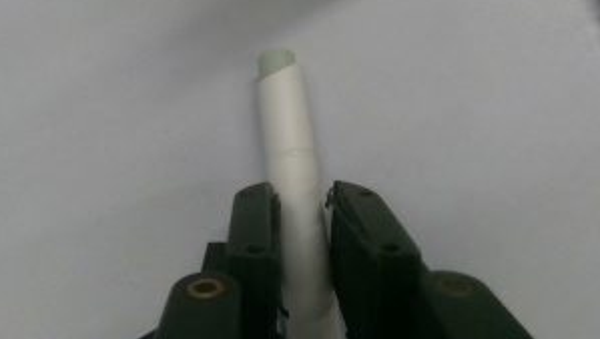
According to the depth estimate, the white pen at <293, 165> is 93 mm from the camera.
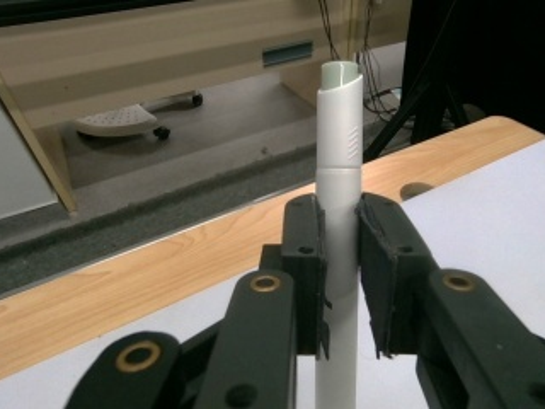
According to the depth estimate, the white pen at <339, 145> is 98 mm from the camera.
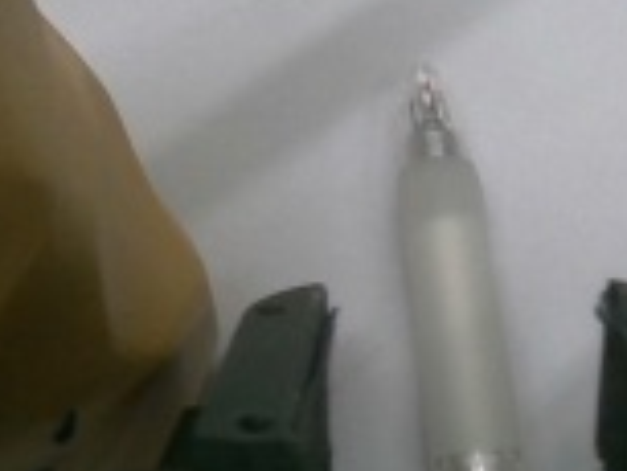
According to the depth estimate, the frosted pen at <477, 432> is 107 mm from the camera.
